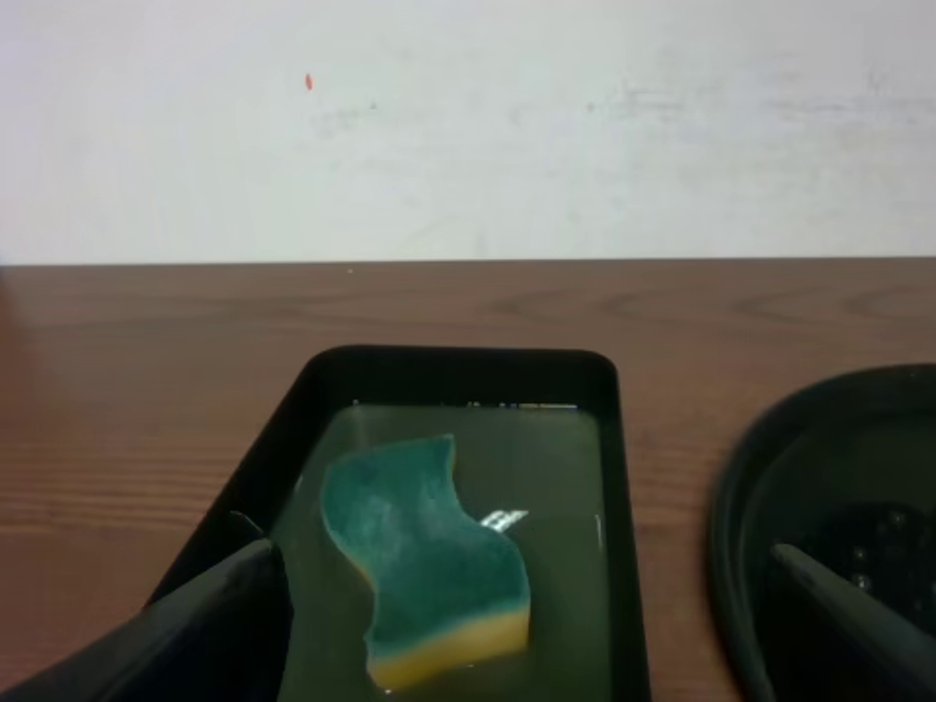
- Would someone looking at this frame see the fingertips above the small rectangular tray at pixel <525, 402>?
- No.
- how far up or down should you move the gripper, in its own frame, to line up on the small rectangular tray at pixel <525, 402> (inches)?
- Down by 5.2 inches.
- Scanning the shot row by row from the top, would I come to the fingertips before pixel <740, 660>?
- Yes.
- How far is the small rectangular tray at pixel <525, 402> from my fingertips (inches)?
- 12.0 inches.
